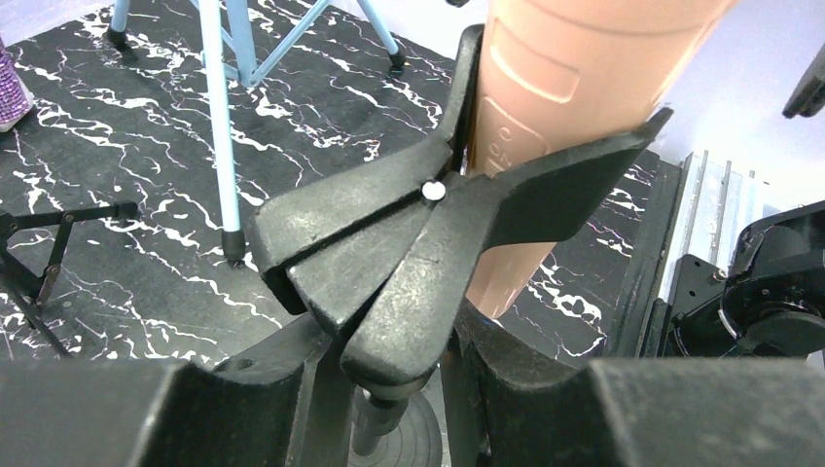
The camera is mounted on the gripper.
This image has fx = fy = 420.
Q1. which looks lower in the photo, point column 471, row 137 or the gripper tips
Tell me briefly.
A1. In the photo, the gripper tips appear lower than point column 471, row 137.

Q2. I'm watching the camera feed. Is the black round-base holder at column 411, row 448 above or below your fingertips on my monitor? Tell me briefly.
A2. In the frame, the black round-base holder at column 411, row 448 is below the fingertips.

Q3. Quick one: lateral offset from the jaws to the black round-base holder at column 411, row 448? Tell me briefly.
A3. Something like 0.007 meters right.

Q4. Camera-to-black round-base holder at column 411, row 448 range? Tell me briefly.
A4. I'd estimate 0.288 meters.

